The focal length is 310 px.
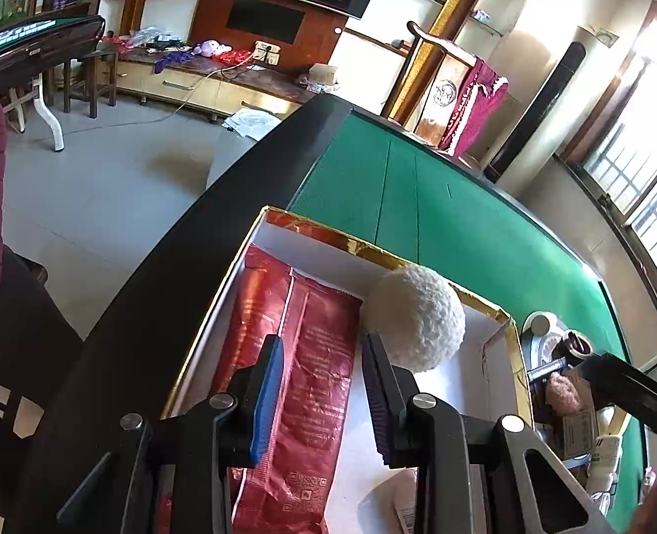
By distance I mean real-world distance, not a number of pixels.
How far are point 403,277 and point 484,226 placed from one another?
31.7 cm

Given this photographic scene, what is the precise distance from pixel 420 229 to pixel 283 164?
6.41 inches

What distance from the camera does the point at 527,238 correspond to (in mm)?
469

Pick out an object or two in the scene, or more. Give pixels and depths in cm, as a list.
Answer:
- white fluffy ball (417, 319): 15.0 cm
- red foil packet (318, 329): 16.1 cm

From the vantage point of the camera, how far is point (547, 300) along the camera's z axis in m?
0.36

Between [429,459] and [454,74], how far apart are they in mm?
1117

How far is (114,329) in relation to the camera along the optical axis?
135 mm

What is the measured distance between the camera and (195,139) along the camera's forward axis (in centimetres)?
143.4

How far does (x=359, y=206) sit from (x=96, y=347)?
25.8 cm

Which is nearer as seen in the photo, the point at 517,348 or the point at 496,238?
the point at 517,348

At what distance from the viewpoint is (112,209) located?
3.209 ft

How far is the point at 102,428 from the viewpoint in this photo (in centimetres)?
10.0

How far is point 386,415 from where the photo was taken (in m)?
0.07

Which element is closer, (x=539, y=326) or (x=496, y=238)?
(x=539, y=326)

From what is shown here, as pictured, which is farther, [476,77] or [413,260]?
[476,77]

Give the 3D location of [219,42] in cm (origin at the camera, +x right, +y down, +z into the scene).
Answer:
(-72.1, -152.4, 154.4)

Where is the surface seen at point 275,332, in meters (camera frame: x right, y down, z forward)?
(-0.026, 0.032, 0.146)

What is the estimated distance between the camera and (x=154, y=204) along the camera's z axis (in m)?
1.08
